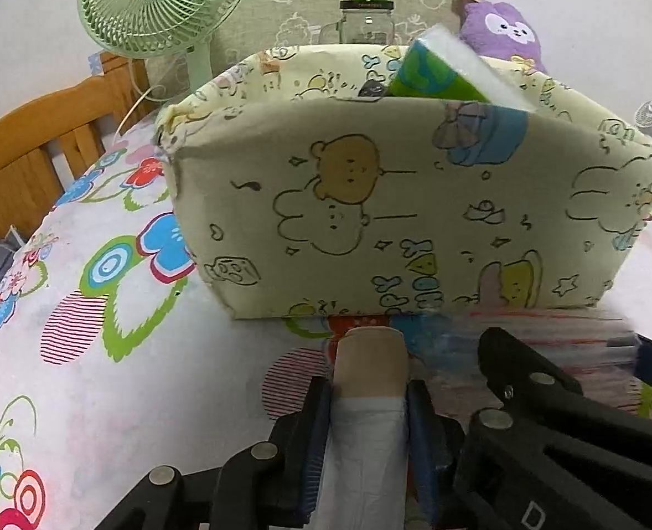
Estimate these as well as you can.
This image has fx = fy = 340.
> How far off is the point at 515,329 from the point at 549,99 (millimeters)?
Best guess: 148mm.
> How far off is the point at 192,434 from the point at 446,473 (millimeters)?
Best guess: 103mm.
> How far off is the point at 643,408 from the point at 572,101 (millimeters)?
Best guess: 170mm.
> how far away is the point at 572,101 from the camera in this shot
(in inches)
About 6in from the camera.
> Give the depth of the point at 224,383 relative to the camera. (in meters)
Looks like 0.14m.
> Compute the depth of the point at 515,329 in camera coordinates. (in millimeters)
136mm or so.
